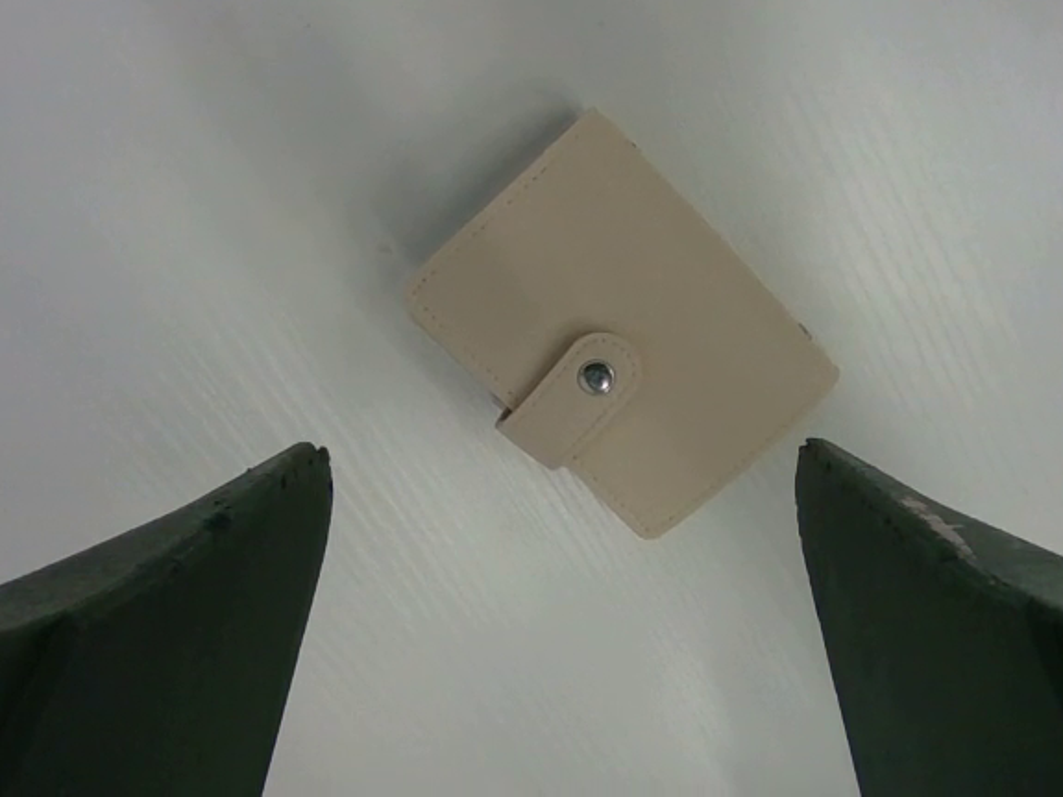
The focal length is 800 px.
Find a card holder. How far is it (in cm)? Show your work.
Pixel: (627, 344)
Endpoints: (489, 203), (740, 472)
Apparent span = sqrt((740 - 489)**2 + (472 - 203)**2) = 368 px
True span ~ 10.4 cm
Distance from the camera = focal length * true span / apparent span = 800 * 10.4 / 368 = 22.6 cm
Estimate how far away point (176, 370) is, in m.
0.234
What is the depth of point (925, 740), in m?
0.094
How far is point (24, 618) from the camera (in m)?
0.072
